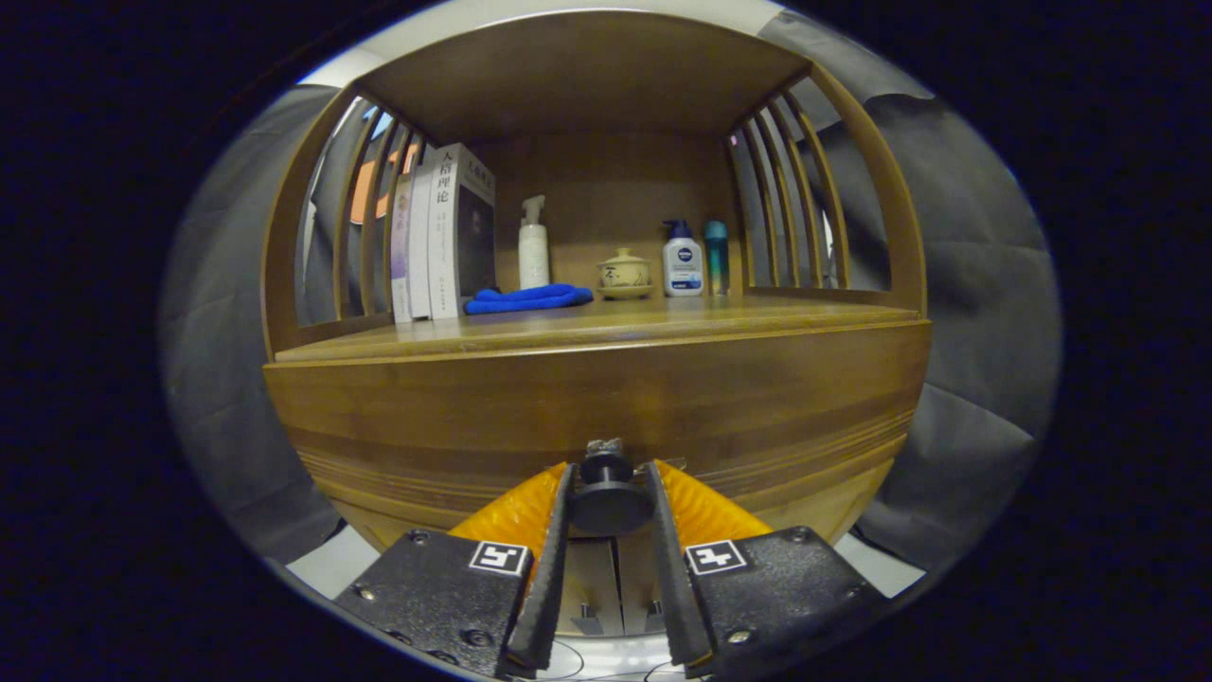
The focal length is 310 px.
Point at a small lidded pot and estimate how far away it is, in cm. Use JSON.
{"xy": [624, 272], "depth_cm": 39.9}
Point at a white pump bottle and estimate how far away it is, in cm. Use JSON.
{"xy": [681, 262], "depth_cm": 44.0}
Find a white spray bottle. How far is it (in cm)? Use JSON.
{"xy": [532, 251], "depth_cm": 41.4}
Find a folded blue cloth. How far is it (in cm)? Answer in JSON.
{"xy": [528, 299], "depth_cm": 33.3}
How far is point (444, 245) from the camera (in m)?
0.296
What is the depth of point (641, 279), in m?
0.410
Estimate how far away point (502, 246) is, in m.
0.451
